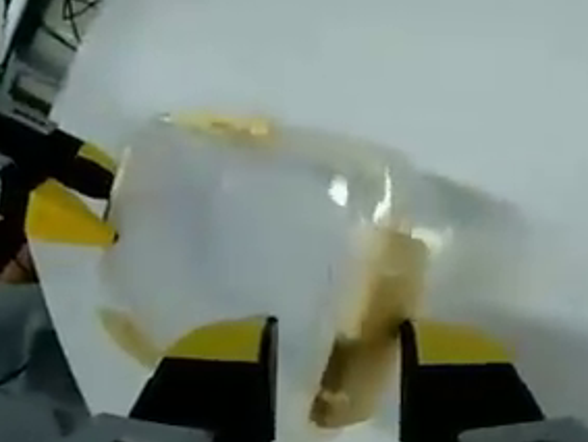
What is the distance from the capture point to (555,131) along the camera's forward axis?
15.5cm

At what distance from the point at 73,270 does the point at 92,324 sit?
0.296 feet

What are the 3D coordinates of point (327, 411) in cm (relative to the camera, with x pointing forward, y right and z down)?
(12.5, 0.9, 5.9)

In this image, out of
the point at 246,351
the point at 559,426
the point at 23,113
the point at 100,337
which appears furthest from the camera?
the point at 100,337

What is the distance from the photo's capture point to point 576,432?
2.21 inches

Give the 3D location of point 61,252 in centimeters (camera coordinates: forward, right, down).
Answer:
(50.0, -29.1, 5.2)

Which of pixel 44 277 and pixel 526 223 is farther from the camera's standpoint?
pixel 44 277

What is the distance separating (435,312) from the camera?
0.588 ft

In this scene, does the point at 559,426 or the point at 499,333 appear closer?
the point at 559,426

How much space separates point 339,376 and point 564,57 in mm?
157

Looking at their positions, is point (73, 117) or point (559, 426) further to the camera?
point (73, 117)

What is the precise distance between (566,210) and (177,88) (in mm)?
329

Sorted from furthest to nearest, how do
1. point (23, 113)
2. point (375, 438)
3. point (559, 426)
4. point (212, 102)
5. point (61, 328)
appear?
point (61, 328) → point (212, 102) → point (23, 113) → point (375, 438) → point (559, 426)

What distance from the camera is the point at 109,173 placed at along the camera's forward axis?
249mm

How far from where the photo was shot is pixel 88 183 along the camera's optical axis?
24.8cm

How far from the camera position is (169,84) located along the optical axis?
0.389 m

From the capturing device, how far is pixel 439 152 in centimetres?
19.2

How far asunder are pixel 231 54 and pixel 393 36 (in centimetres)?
15.0

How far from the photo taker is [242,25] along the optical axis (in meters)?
0.325

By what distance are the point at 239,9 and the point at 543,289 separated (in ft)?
1.016

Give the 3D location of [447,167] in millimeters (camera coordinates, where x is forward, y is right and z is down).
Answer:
(188, 69, -23)

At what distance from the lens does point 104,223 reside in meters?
0.212
